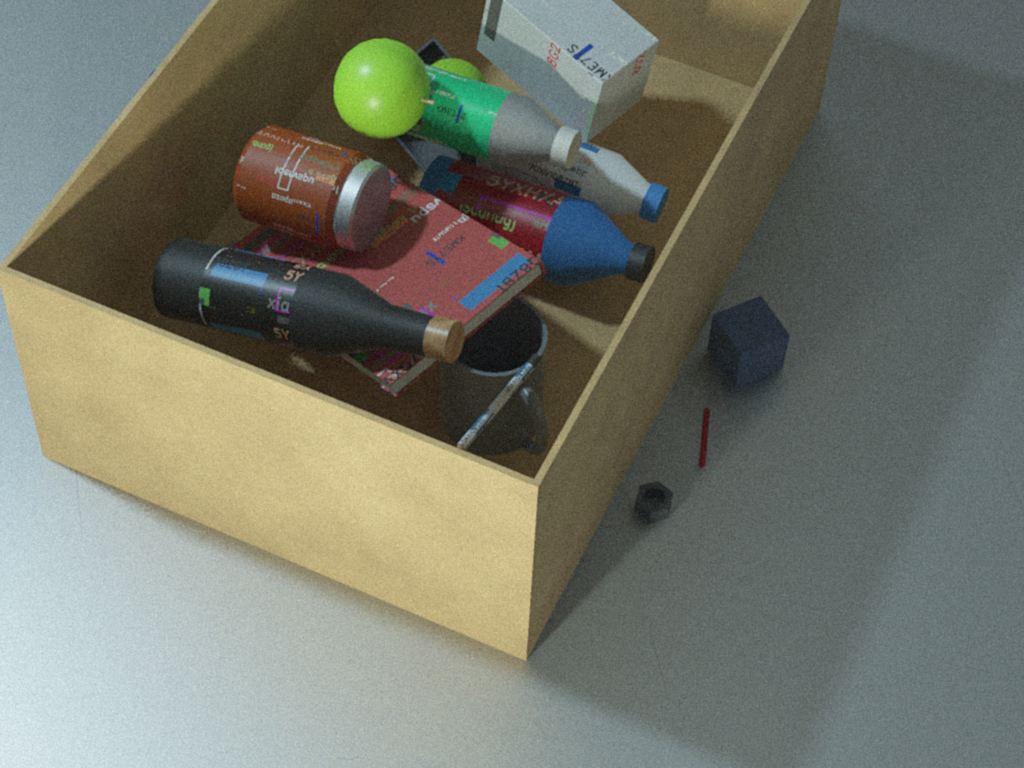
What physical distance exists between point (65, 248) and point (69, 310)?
90 millimetres

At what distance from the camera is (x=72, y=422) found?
5.252 ft

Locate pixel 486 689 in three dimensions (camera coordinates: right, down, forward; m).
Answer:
(-0.018, 0.215, 1.554)

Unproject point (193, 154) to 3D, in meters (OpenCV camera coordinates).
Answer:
(-0.245, -0.177, 1.704)

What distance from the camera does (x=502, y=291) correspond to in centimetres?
159.5

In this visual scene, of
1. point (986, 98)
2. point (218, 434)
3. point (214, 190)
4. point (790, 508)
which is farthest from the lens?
point (986, 98)

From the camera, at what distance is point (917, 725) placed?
1.547 meters

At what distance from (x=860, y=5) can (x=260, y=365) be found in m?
0.656

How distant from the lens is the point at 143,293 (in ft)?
5.618

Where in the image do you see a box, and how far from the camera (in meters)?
(571,56), 1.693 meters

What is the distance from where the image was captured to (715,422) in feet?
5.570

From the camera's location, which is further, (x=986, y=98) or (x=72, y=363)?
(x=986, y=98)

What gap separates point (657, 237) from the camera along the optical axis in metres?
1.803

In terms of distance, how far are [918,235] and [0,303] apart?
2.439ft

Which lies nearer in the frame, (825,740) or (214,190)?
(825,740)

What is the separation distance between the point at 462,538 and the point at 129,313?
0.377 meters

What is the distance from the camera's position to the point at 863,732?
1.542 metres

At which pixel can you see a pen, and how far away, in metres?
[498, 402], 1.571 metres

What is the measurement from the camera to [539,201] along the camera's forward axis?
171.1 cm
